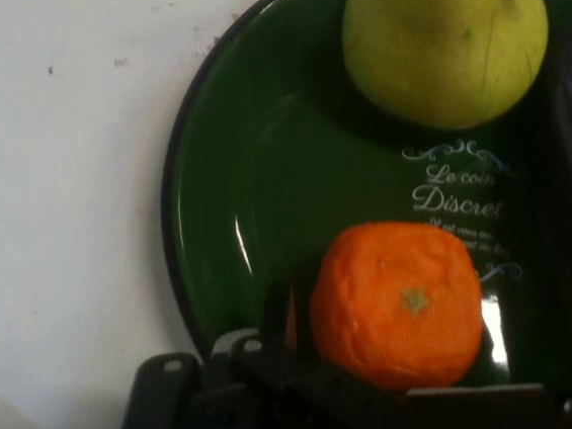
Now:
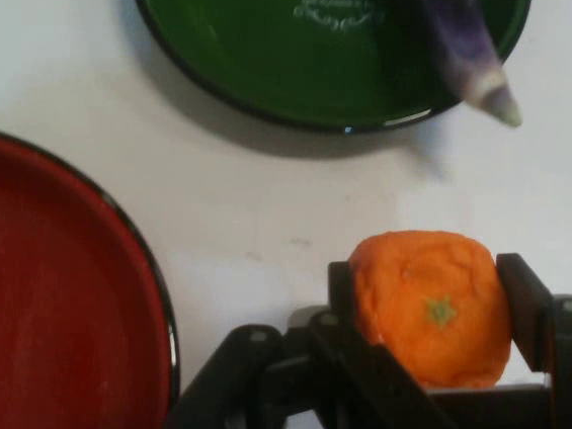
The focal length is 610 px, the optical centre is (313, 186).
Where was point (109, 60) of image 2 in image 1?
[122, 306]
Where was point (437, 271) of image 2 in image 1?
moved
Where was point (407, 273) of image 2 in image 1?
moved
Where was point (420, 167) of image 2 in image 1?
out of view
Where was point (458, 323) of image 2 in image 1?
moved
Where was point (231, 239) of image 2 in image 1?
out of view
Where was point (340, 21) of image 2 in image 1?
hidden
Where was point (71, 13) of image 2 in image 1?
[81, 228]
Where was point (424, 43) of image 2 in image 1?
out of view
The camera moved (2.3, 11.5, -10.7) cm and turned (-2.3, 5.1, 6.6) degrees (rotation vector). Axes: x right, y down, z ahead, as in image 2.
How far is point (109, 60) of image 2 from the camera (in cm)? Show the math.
Match in image 1: (122, 306)
Lens distortion: small
Without the rotation = (122, 306) rotated by (2.3, -5.1, -6.6) degrees = (77, 309)
Parallax in y = 309 - 60 = 249 px
Pixels from centre = 309 - 186 = 123 px
Depth = (focal length * move down - pixels from centre * move ahead) / parallax = (610 * 11.5 - 123 * (-10.7)) / 249 = (7015 - (-1316.1)) / 249 = 8331.1 / 249 = 33.5 cm
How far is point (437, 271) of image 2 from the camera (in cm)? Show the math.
Match in image 1: it moved, so can't triangulate
Depth ≈ 16.7 cm
